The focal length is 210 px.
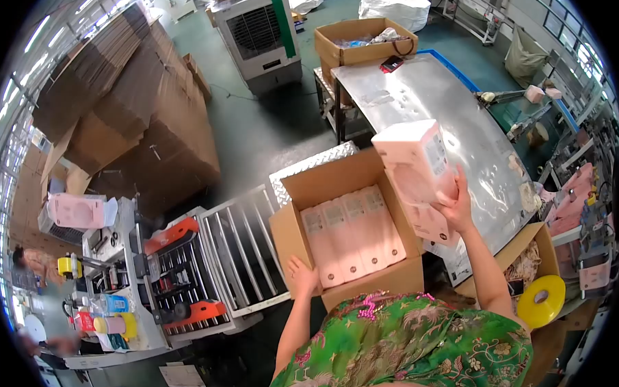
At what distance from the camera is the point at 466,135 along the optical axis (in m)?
0.734

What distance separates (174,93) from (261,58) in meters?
0.794

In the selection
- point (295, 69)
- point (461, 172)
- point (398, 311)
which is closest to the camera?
point (398, 311)

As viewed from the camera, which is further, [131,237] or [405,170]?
[131,237]

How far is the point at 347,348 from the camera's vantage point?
0.237 metres

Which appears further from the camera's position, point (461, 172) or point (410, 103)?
point (410, 103)

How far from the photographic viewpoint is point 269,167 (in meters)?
1.671

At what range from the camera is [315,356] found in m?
0.240

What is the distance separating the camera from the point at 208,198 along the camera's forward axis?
5.818 ft

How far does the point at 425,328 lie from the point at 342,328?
12.8 centimetres

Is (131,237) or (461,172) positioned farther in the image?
(131,237)

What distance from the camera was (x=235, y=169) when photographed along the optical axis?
1.712 metres

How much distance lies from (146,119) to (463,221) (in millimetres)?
1364

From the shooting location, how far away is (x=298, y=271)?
0.651 metres

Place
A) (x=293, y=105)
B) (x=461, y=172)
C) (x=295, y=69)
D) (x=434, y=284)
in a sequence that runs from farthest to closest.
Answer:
1. (x=293, y=105)
2. (x=295, y=69)
3. (x=434, y=284)
4. (x=461, y=172)

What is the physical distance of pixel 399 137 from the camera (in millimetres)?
408

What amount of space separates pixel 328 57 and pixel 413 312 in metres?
1.198

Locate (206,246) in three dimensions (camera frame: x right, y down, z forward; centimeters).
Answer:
(-55.2, 28.4, 101.6)

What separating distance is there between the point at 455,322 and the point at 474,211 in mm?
581

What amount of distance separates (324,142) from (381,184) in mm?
953

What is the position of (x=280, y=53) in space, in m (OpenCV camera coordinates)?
(-0.247, -1.216, 1.532)

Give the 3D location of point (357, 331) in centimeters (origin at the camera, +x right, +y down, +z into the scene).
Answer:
(7.3, 20.8, 26.3)

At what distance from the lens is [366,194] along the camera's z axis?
0.860 meters
